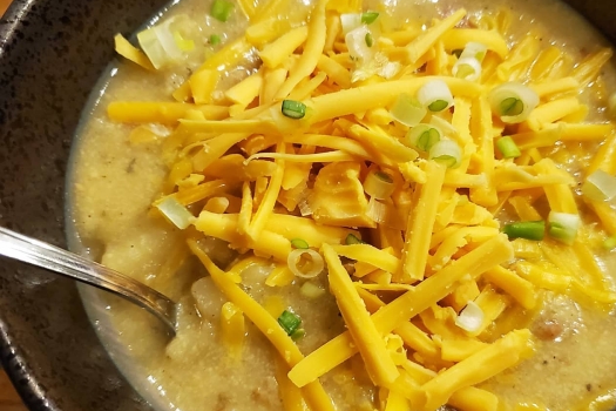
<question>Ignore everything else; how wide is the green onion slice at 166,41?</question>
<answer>0.011 metres</answer>
